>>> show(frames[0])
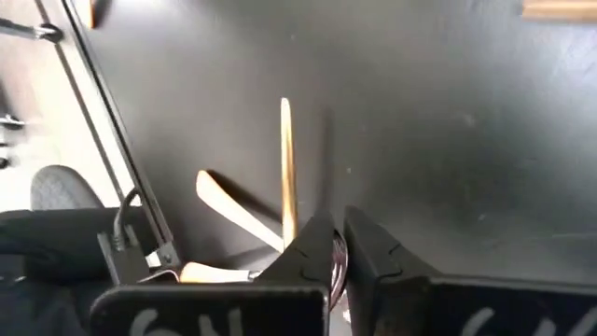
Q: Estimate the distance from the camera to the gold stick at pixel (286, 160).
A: Approximately 5.8 inches
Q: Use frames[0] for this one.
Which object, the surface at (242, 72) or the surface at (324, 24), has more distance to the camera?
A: The surface at (242, 72)
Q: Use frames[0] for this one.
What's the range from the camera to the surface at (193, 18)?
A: Approximately 7.1 inches
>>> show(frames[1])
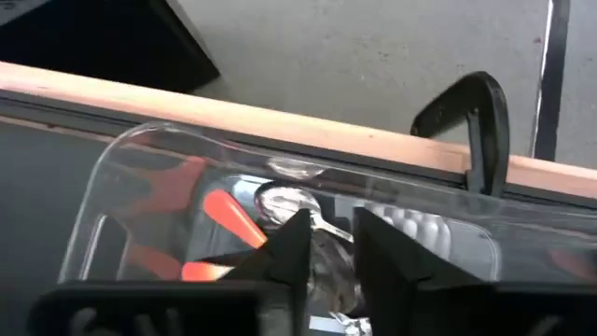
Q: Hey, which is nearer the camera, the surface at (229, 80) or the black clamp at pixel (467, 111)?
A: The black clamp at pixel (467, 111)
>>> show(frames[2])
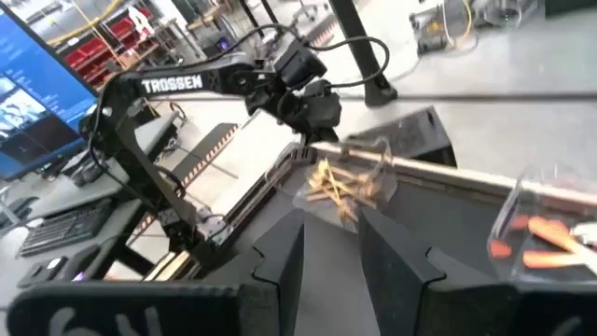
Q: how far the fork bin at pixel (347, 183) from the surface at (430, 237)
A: Approximately 9.2 inches
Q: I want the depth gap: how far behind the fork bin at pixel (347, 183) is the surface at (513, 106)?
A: Approximately 40.8 inches
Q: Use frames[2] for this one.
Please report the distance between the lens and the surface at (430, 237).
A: Approximately 20.2 inches
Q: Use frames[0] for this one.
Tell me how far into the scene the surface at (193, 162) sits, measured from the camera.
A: Approximately 7.6 inches
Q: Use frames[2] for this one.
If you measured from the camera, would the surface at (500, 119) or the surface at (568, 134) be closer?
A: The surface at (568, 134)
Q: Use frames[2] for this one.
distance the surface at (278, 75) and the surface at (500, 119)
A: Approximately 66.2 inches
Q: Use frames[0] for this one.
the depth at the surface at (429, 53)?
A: Approximately 4.8 inches
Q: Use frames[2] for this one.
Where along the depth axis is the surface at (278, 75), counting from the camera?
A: Approximately 20.0 inches
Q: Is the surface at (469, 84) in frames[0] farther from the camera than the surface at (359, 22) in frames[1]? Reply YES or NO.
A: NO
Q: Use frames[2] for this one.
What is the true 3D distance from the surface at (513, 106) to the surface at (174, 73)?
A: Approximately 74.8 inches
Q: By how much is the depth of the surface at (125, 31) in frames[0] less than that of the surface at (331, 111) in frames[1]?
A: 33.3 inches
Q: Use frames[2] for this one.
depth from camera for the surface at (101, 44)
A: Approximately 187.5 inches
